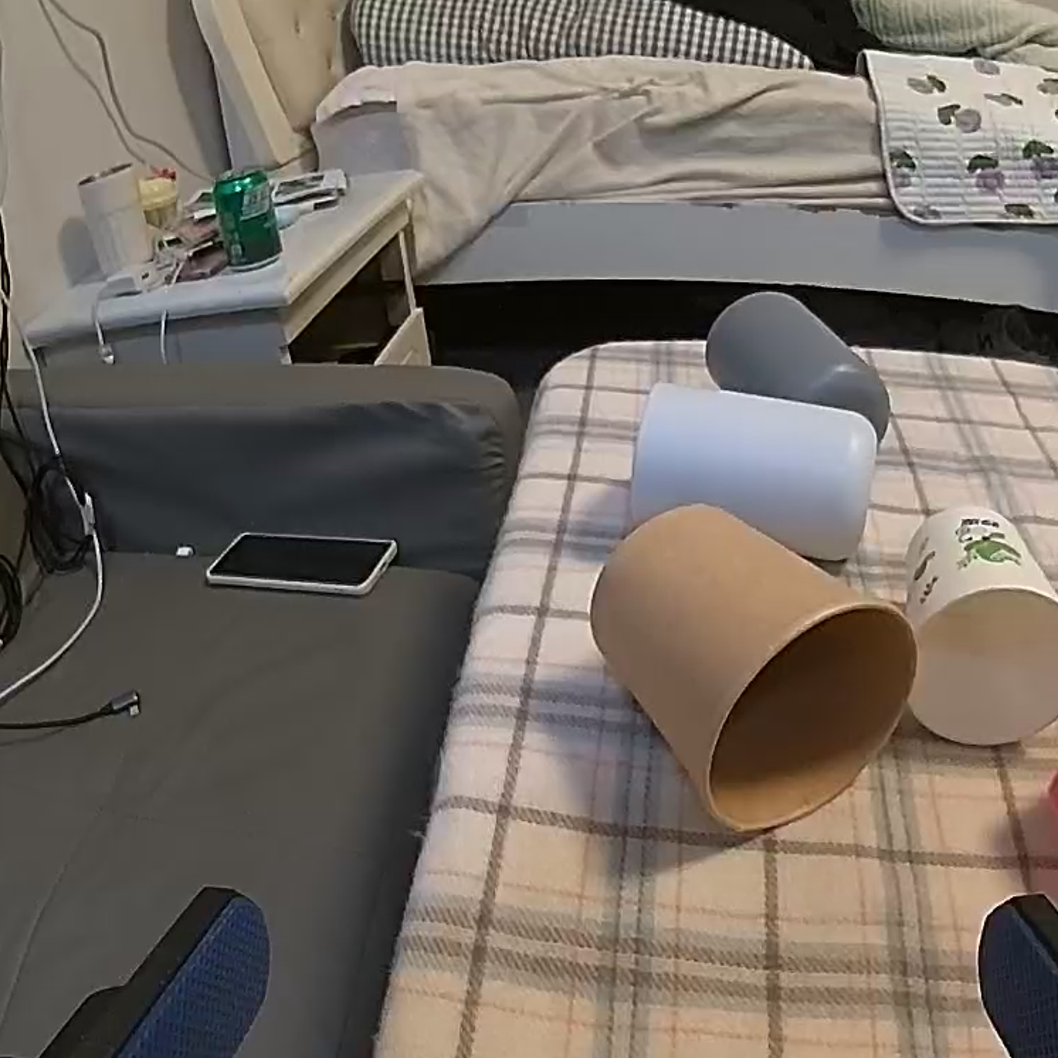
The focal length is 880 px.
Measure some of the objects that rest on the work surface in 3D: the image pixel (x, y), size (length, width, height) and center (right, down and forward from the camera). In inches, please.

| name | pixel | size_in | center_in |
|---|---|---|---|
| brown paper cup | [772, 681] | [3.6, 3.2, 3.3] | [2.9, 1.6, 11.3] |

